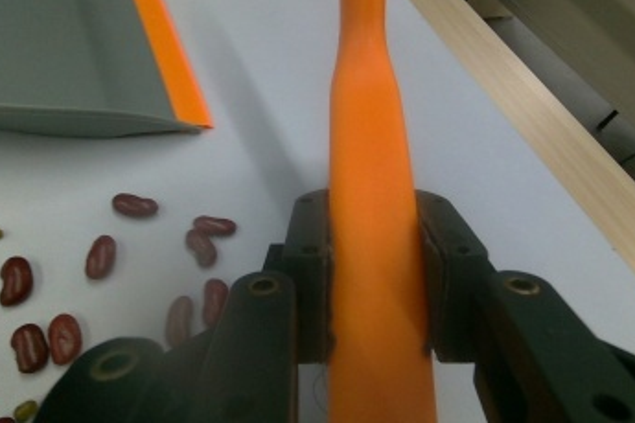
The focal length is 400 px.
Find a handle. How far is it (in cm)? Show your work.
Location: (369, 166)
Edges: (330, 202), (415, 202)
Span in the image = 415 - 330 = 85 px
Real span ≈ 1.9 cm
Depth = focal length · real span / span in the image = 400 · 1.9 / 85 = 8.9 cm
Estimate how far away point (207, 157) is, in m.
0.177
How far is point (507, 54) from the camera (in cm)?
33.9
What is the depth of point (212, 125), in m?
0.187
